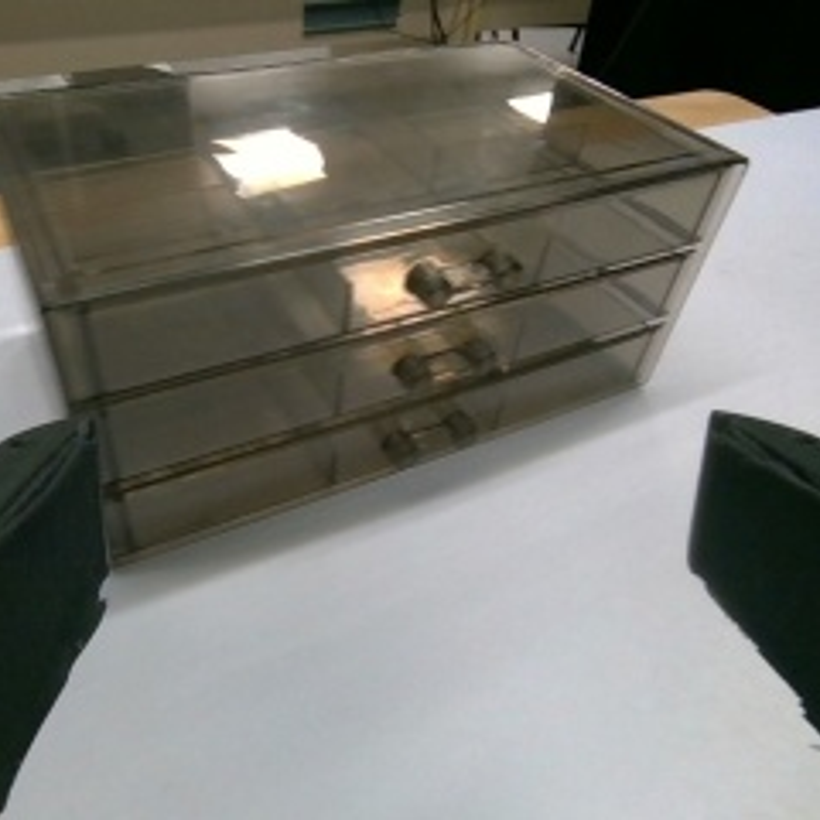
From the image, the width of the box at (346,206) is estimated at 16cm.
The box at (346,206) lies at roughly 21cm from the camera.
